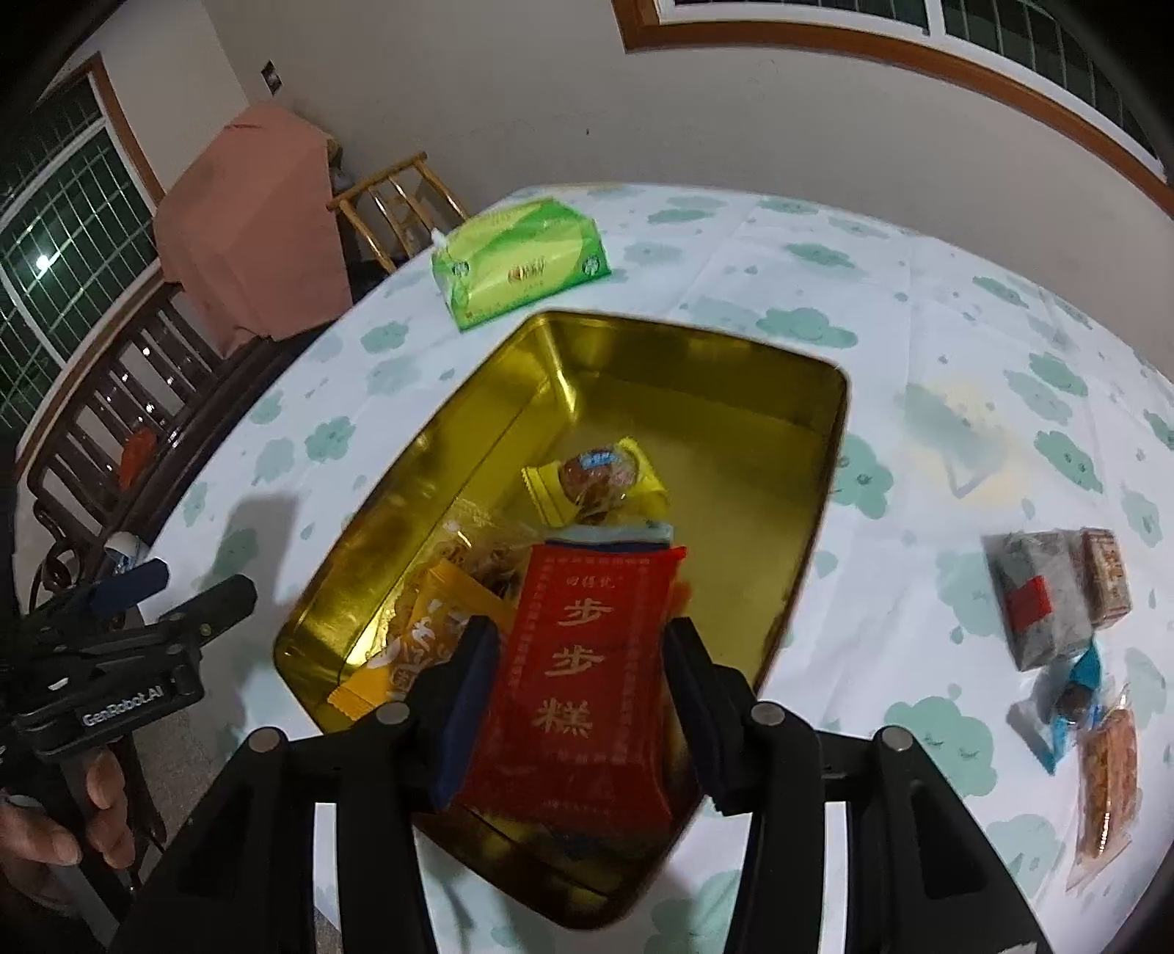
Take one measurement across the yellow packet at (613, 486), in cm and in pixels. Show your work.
Real size ≈ 5.6 cm
Opposite edges: (538, 510), (655, 474)
Size in pixels = sqrt((655 - 538)^2 + (510 - 474)^2) = 122 px
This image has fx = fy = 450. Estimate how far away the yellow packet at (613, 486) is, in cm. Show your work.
Distance = focal length * real size / size in pixels = 450 * 5.6 / 122 = 20.7 cm
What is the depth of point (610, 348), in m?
0.240
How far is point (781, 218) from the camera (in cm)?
35.2
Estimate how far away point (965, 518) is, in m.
0.162
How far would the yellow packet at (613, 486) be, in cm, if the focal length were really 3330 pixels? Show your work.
Distance = focal length * real size / size in pixels = 3330 * 5.6 / 122 = 152.9 cm
